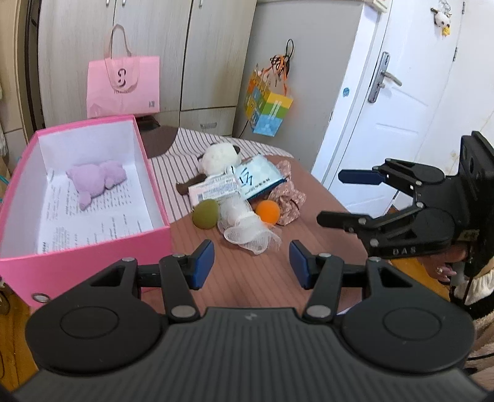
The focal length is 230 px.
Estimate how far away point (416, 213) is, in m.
0.162
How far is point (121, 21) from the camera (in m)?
0.650
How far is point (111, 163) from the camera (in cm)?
36.9
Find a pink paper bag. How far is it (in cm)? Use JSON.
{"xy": [124, 85], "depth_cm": 75.9}
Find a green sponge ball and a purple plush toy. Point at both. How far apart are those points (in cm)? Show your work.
Green sponge ball: pixel (206, 211), depth ≈ 33.0 cm
Purple plush toy: pixel (90, 179), depth ≈ 32.5 cm
Offset across the image ≈ 21.5 cm
Depth offset = 33.0 − 32.5 = 0.5 cm
Distance = √(offset across the image² + depth offset²) = √(21.5² + 0.5²) = 21.5 cm
